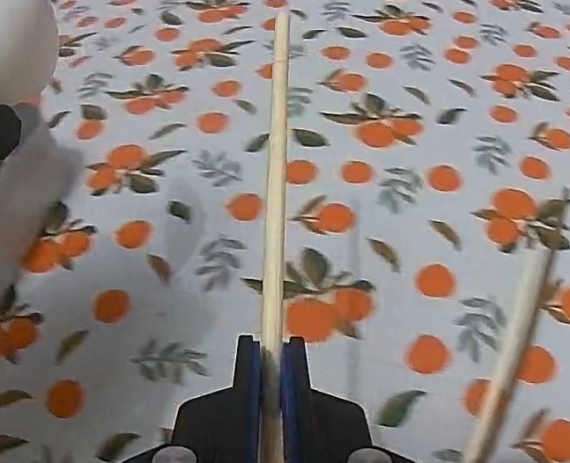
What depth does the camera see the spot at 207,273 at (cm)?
Roughly 28.9 cm
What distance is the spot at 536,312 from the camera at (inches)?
Roughly 10.0 in
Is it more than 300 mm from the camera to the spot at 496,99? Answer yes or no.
Yes
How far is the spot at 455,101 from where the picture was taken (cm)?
Roughly 36.2 cm
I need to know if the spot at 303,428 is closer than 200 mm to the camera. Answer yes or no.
Yes
